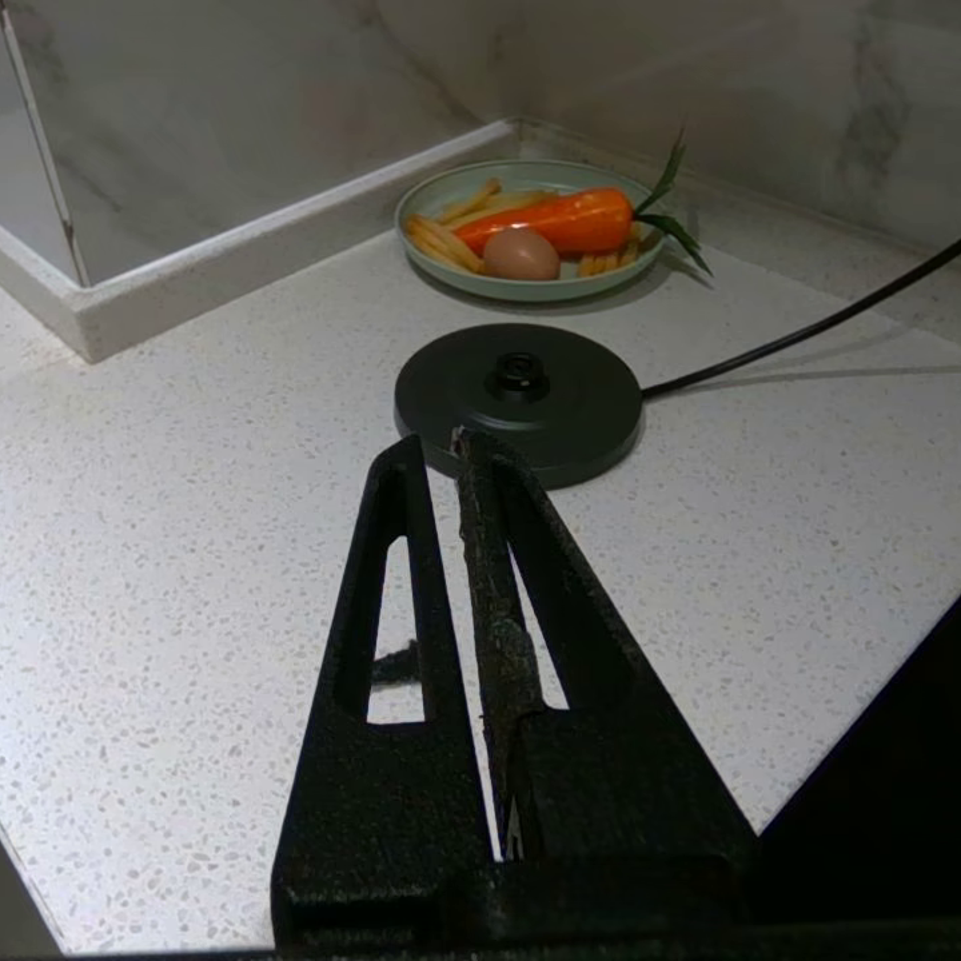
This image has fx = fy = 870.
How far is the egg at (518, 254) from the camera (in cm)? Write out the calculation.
True size ≈ 4.7 cm
Opposite edges: (485, 254), (557, 254)
Size in the image = 557 - 485 = 72 px
Distance from the camera = focal length · true size / size in the image = 870 · 4.7 / 72 = 56.8 cm
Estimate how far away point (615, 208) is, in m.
0.576
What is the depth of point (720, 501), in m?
0.436
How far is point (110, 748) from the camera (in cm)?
35.6
